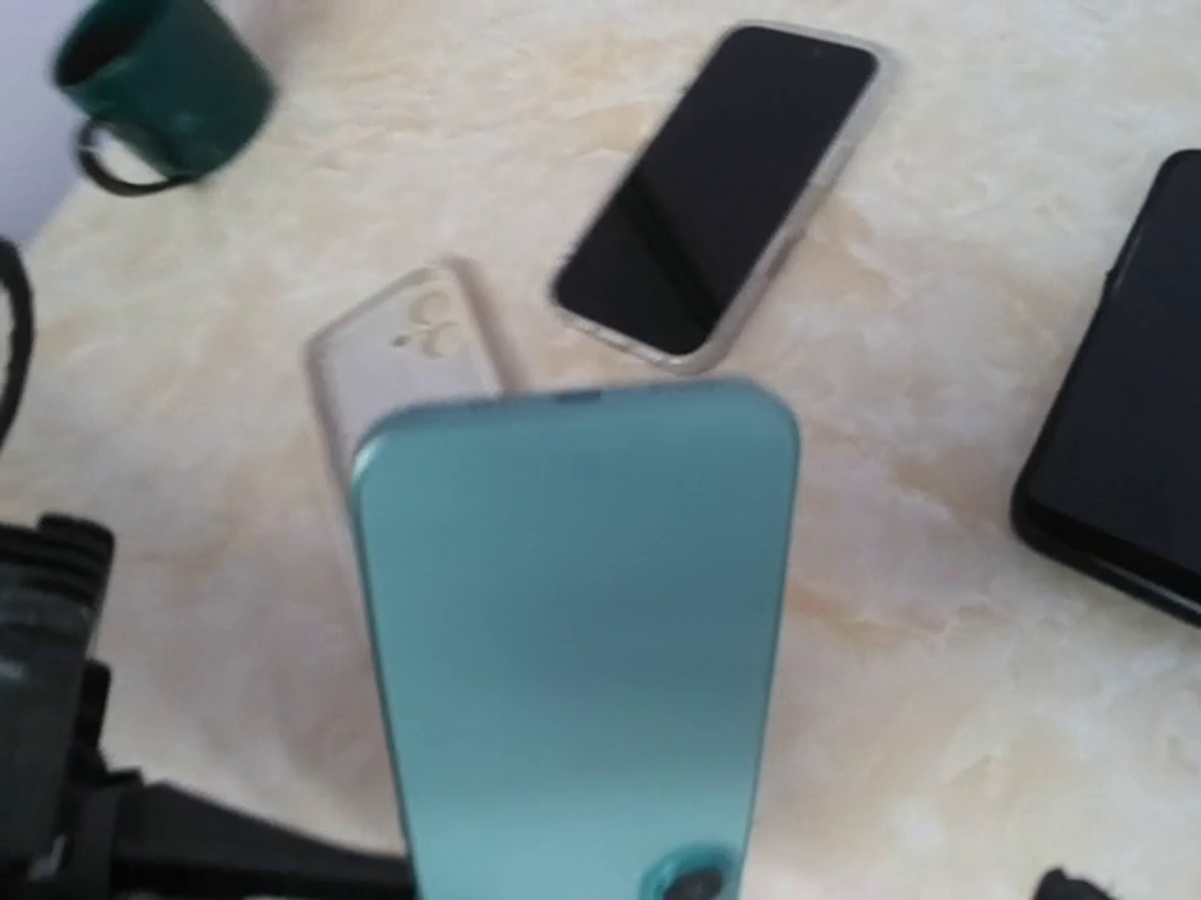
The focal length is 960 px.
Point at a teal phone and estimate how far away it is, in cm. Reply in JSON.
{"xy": [573, 554], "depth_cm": 14.7}
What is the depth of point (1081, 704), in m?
0.240
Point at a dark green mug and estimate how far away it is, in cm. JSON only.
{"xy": [160, 74], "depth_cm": 41.5}
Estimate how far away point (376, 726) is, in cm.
31.3
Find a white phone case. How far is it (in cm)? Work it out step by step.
Location: (410, 345)
Opposite edges: (319, 420), (479, 316)
Size in pixels = √((479 − 319)² + (420 − 316)²) = 191 px
Physical size ≈ 7.7 cm
Distance = focal length × physical size / size in pixels = 960 × 7.7 / 191 = 38.7 cm
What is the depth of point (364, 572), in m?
0.143
